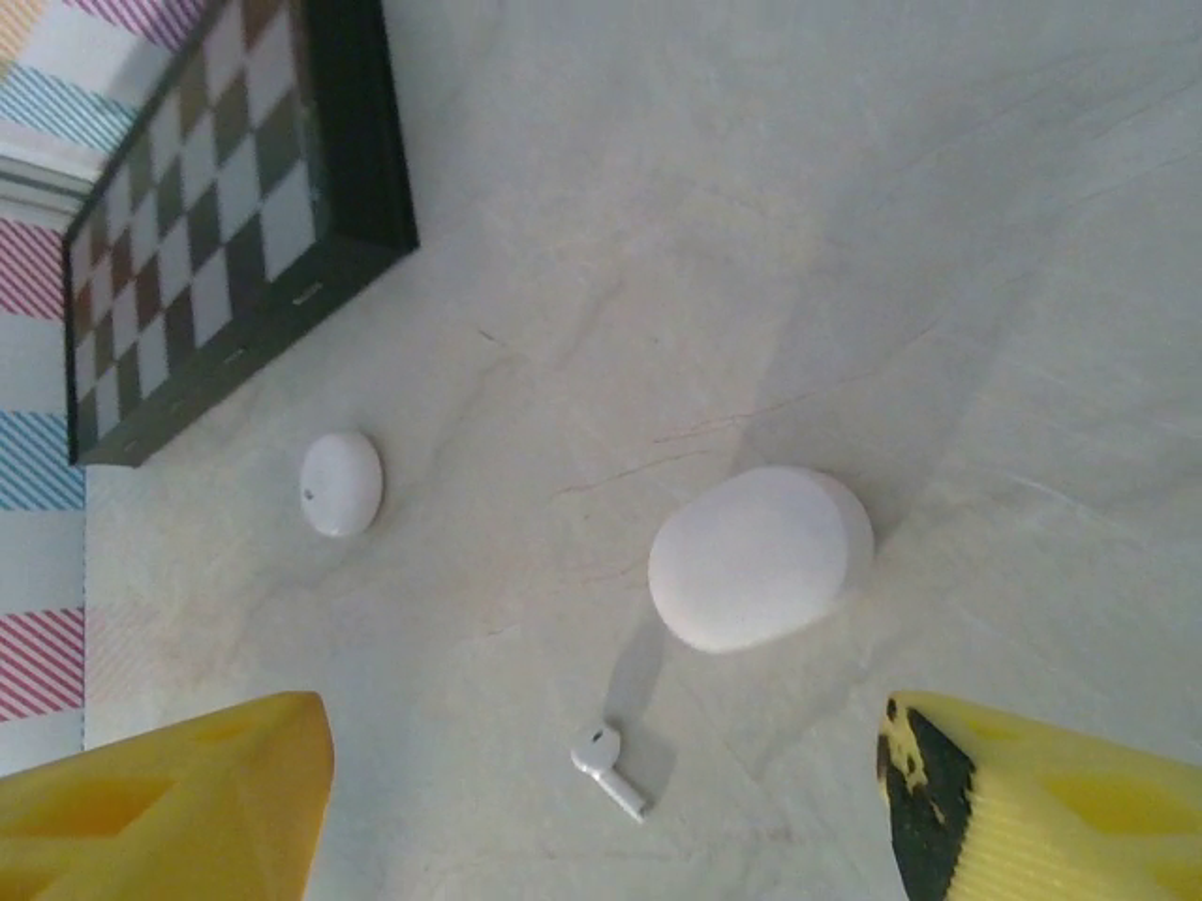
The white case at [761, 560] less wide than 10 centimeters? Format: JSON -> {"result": true}
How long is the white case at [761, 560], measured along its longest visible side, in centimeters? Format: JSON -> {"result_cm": 6.1}
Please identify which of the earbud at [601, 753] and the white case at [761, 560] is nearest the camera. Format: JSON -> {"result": "white case"}
